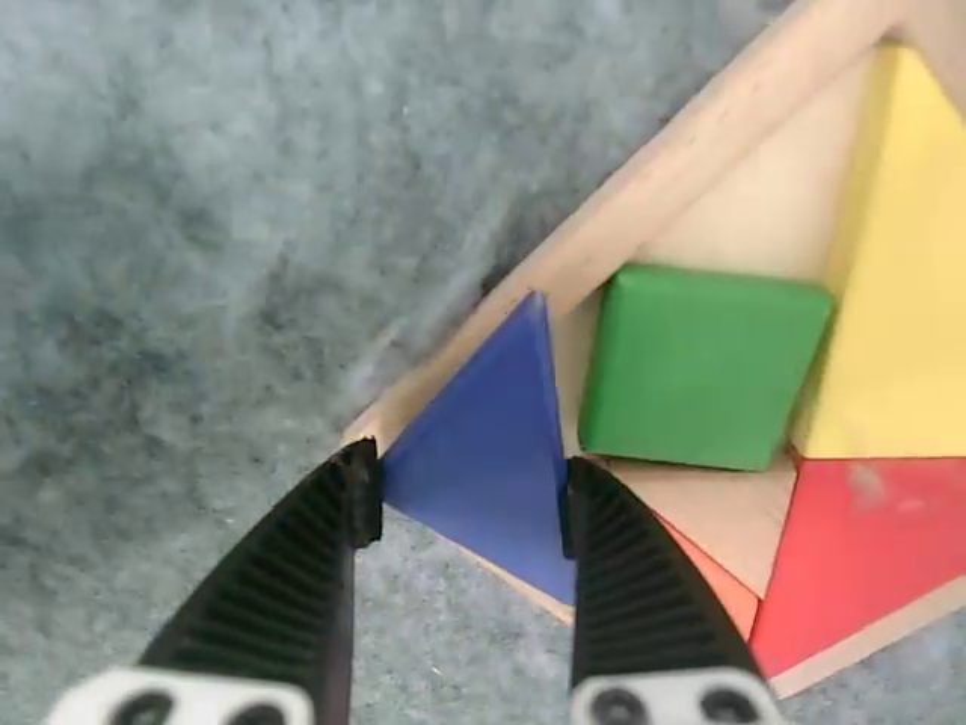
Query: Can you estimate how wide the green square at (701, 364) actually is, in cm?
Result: 3.6 cm.
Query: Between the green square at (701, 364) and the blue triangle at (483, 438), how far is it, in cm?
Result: 3.9 cm.
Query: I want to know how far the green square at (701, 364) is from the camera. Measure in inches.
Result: 4.6 in.
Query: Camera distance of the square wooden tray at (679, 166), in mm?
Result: 104 mm.
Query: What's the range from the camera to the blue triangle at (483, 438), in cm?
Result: 11.5 cm.
